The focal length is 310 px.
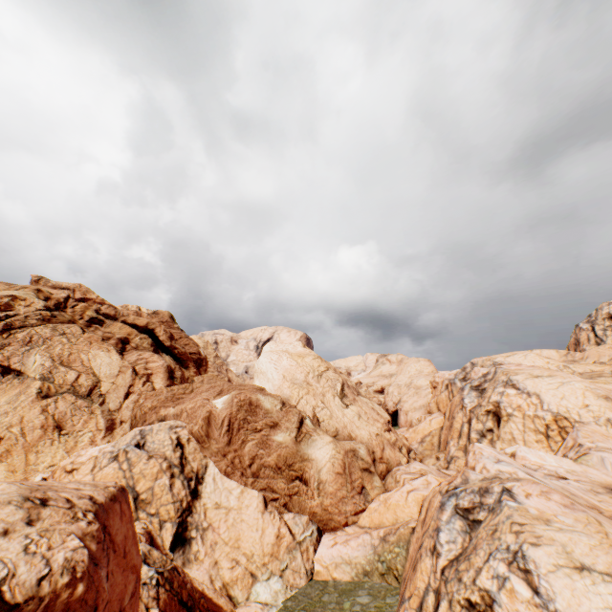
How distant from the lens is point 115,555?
735 centimetres

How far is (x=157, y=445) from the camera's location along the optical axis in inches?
994

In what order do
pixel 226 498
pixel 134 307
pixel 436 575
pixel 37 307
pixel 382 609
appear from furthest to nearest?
pixel 134 307
pixel 37 307
pixel 226 498
pixel 382 609
pixel 436 575

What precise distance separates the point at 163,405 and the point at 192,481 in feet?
31.1

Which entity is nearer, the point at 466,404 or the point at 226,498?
the point at 226,498

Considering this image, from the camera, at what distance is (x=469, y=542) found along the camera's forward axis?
14367mm

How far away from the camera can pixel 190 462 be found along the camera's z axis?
2553 centimetres

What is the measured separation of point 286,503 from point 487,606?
58.1 feet

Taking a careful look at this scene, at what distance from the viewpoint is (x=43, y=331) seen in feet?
106

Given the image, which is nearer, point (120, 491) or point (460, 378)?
point (120, 491)

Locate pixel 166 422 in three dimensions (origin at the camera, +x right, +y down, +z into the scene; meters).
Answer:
(-12.58, 10.51, 27.67)

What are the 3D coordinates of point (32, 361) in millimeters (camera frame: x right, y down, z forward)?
(-26961, 5524, 30219)

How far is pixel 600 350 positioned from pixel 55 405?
72137mm

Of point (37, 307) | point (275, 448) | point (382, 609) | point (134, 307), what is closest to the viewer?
point (382, 609)

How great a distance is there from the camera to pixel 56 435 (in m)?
27.0

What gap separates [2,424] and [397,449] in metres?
37.9

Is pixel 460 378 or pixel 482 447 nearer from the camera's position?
pixel 482 447

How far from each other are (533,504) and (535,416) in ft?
67.0

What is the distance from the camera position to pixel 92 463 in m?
23.6

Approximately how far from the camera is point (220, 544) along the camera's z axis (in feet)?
71.8

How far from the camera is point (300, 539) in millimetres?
23609

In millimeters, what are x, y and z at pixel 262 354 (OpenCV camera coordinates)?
(-6367, 7067, 44781)

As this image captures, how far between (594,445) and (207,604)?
2904 cm
